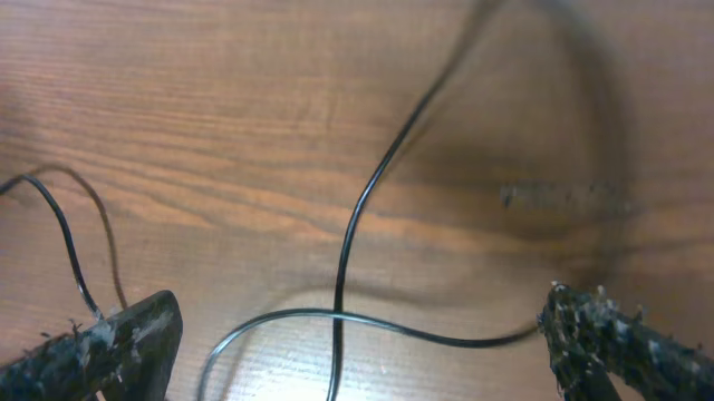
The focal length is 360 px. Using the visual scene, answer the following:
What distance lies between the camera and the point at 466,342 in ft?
0.750

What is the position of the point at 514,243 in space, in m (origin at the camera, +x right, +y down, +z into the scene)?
(0.106, 0.029, 0.237)

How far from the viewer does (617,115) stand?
24.4cm

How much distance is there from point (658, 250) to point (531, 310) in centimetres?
8.7

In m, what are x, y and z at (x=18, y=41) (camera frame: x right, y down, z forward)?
(-0.320, -0.150, 0.343)

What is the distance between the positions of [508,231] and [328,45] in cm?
19.7

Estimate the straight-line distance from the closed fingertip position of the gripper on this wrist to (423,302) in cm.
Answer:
15.4

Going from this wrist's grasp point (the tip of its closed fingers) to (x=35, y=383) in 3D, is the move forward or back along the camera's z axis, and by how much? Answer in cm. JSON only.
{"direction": "back", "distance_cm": 3.6}

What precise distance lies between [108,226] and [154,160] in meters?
0.063

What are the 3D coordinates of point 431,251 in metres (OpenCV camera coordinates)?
(0.052, 0.035, 0.244)

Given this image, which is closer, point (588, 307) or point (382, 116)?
point (588, 307)

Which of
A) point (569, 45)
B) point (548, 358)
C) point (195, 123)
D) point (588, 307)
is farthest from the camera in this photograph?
point (195, 123)

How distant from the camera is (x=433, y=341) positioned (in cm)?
23.2

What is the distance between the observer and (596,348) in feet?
0.244

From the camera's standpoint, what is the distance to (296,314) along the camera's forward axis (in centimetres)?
24.8

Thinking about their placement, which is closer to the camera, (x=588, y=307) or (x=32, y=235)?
(x=588, y=307)

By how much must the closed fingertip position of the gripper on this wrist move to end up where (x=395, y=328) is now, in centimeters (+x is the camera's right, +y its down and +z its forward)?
(2.8, 5.0, 14.2)

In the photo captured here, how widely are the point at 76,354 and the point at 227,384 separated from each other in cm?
20.9

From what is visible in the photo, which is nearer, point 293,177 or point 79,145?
point 293,177

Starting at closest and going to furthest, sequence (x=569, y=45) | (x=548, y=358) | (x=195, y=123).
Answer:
1. (x=548, y=358)
2. (x=569, y=45)
3. (x=195, y=123)

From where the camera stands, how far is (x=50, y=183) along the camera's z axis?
303mm

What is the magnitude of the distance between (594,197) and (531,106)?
0.075 metres

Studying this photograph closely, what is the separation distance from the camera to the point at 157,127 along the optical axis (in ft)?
0.978

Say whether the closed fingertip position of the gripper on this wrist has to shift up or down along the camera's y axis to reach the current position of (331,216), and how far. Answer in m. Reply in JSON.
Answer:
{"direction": "up", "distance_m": 0.022}

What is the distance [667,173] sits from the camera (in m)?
0.232

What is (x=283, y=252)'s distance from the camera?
0.259 metres
